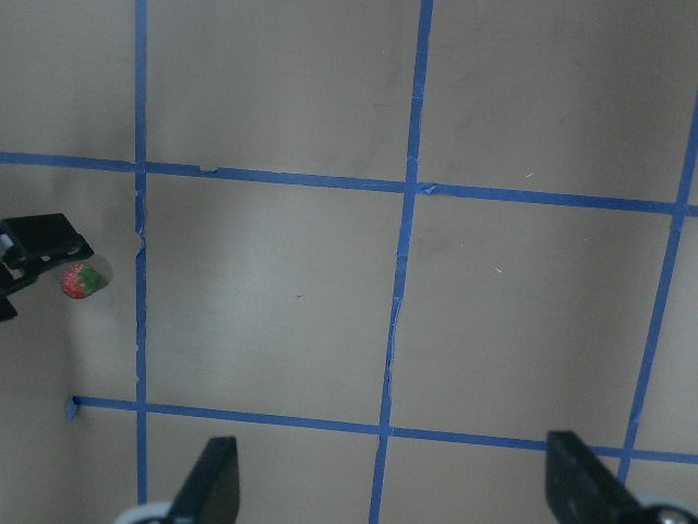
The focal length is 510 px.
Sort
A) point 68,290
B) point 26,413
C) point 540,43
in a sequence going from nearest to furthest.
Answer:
point 540,43 → point 68,290 → point 26,413

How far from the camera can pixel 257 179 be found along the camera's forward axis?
1.501 ft

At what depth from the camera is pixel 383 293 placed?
47.3 centimetres

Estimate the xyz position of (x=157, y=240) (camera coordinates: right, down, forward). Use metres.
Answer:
(-0.180, -0.021, 0.474)

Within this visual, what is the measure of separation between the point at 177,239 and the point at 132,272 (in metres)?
0.06

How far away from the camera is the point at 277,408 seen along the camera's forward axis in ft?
1.65

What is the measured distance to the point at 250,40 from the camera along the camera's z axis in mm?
433

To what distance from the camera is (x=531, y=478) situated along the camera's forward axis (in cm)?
50.4

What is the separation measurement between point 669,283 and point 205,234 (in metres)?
0.42

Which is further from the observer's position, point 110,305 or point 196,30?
point 110,305

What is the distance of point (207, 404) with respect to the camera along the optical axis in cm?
50.6

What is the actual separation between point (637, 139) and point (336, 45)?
27.0 cm

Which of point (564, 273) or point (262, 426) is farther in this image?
point (262, 426)

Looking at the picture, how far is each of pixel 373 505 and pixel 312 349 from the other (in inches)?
7.07

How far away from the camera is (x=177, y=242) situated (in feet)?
1.55

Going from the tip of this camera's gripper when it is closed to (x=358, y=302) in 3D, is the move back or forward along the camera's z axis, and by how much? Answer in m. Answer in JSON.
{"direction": "forward", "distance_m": 0.316}

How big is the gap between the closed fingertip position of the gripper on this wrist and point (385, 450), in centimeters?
37.0

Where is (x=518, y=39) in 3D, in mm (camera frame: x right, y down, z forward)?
(140, -187, 422)

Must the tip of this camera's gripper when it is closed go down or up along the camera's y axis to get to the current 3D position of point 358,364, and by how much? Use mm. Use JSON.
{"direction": "down", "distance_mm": 39}

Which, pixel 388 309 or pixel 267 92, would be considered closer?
pixel 267 92

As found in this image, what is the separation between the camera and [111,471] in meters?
0.53

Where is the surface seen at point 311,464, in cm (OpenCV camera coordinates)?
(-4.0, 20.4, 51.4)

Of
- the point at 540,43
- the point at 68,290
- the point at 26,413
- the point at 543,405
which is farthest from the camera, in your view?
the point at 26,413

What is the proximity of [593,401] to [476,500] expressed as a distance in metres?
0.15

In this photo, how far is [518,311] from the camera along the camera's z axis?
1.542 ft

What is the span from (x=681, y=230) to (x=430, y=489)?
34.0 centimetres

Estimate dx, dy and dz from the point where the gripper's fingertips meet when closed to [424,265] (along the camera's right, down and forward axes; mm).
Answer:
(56, -56, 305)
